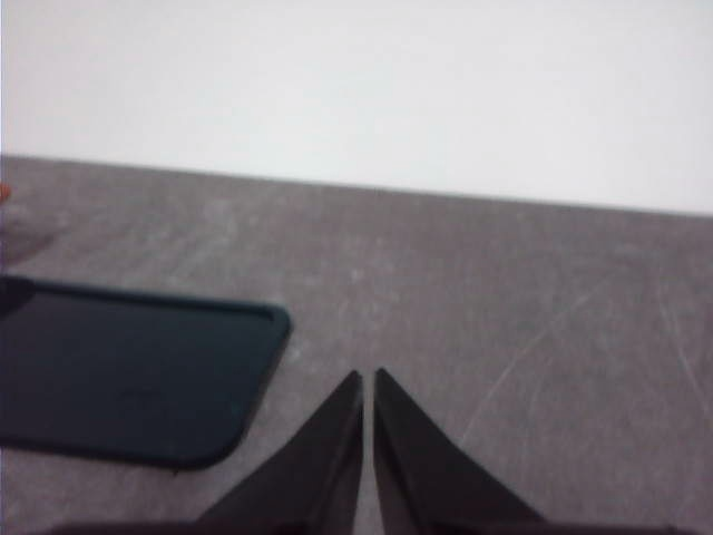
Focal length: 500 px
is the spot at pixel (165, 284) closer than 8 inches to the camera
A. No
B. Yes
A.
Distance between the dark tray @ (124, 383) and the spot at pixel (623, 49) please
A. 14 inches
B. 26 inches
B.
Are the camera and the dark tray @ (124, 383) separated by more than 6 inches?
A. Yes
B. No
A.
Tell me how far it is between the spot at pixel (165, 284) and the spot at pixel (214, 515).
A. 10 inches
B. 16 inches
B.
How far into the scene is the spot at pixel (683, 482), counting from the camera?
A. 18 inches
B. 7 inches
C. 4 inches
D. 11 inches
D.
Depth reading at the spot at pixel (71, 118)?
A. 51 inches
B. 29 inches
B.
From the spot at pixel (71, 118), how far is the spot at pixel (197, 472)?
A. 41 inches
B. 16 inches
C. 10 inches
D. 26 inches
D.
